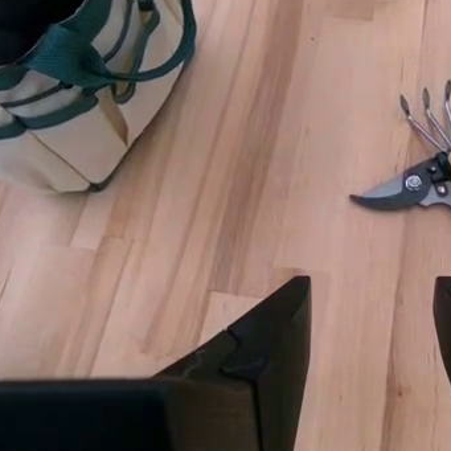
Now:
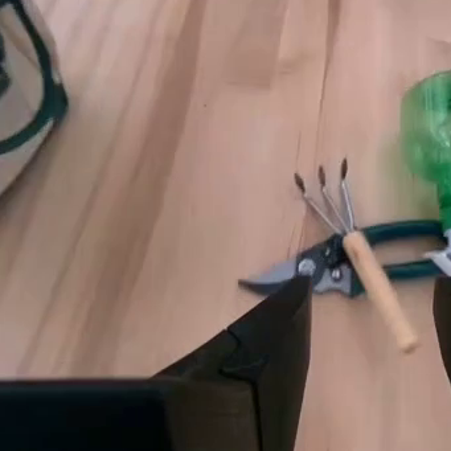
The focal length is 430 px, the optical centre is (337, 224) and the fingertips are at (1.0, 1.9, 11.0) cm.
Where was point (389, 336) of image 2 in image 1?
out of view
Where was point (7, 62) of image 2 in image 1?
[156, 0]
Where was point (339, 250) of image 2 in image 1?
[444, 166]
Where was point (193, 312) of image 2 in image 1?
[310, 223]
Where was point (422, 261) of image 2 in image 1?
out of view
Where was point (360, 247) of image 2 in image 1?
out of view
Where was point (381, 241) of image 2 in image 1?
out of view
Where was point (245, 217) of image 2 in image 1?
[353, 138]
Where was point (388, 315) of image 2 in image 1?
out of view
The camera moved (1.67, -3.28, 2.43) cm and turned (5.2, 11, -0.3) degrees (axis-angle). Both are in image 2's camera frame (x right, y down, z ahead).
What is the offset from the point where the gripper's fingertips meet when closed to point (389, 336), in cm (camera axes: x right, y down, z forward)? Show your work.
Match in image 1: out of view, so can't triangulate
Estimated depth ≈ 31.0 cm
Right of the camera = (x − centre x) × depth ÷ focal length = (389 − 337) × 31.0 ÷ 430 = 3.7 cm
Down from the camera = (y − centre y) × depth ÷ focal length = (336 − 224) × 31.0 ÷ 430 = 8.1 cm
From the fingertips = (right, down, depth) − fingertips = (3.7, 8.1, 31.0) − (1.0, 1.9, 11.0) = (2.7, 6.2, 20.0) cm
Between the fingers? no
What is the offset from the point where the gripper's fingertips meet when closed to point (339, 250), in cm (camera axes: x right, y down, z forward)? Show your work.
Match in image 1: (444, 166)
Lens distortion: small
With the camera's turn undone = (444, 166) rotated by (-5.2, -11, 0.3) degrees = (359, 207)
Parallax in y = 207 − 250 = -43 px
Pixels from centre = 207 − 224 = -17 px
Depth = (focal length × move down − pixels from centre × move ahead) ÷ parallax = (430 × (-3.28) − (-17) × 2.43) ÷ (-43) = (-1410.4 − (-41.31)) ÷ (-43) = -1369.09 ÷ (-43) = 31.8 cm
Right of the camera = (x − centre x) × depth ÷ focal length = (339 − 337) × 31.8 ÷ 430 = 0.1 cm
Down from the camera = (y − centre y) × depth ÷ focal length = (250 − 224) × 31.8 ÷ 430 = 1.9 cm
From the fingertips = (right, down, depth) − fingertips = (0.1, 1.9, 31.8) − (1.0, 1.9, 11.0) = (-0.9, 0.0, 20.8) cm
Between the fingers? no
